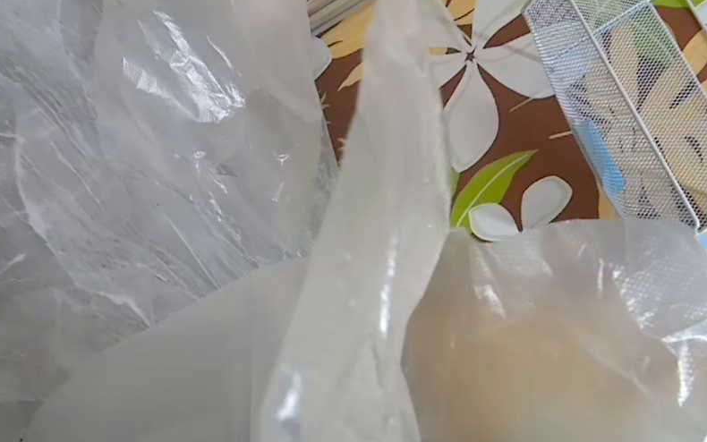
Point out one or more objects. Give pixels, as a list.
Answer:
- loop handle (387, 150)

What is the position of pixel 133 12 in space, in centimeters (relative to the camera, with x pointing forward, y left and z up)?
(36.5, 13.6, 11.8)

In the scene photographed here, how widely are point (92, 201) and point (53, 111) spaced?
0.170 ft

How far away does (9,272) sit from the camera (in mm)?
266

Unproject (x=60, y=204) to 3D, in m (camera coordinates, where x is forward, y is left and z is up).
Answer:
(0.310, 0.158, 0.008)

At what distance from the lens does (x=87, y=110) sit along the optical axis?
0.361 meters

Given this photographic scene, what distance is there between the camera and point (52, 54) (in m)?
0.349

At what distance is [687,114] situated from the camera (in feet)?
2.163

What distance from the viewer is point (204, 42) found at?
1.312 feet

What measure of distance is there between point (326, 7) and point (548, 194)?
388 mm

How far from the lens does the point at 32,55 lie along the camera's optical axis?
1.091 feet

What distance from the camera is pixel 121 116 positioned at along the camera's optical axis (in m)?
0.388

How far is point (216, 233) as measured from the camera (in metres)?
0.445
